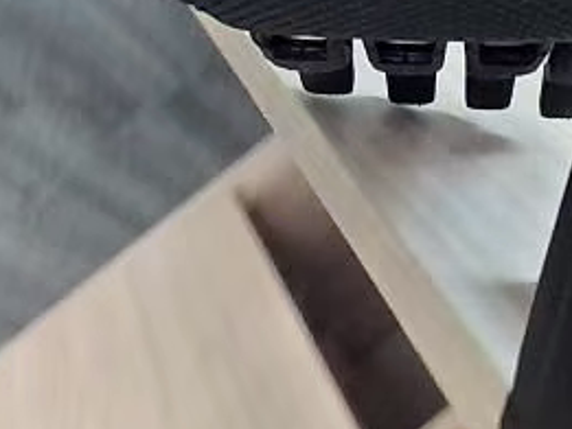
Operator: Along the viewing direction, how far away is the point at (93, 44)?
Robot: 704 millimeters from the camera.
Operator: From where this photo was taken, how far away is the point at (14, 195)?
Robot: It's about 791 millimeters away.
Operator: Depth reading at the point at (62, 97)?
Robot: The point at (62, 97) sits about 732 millimeters away.
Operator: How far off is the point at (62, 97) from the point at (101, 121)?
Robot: Looks like 45 millimeters.
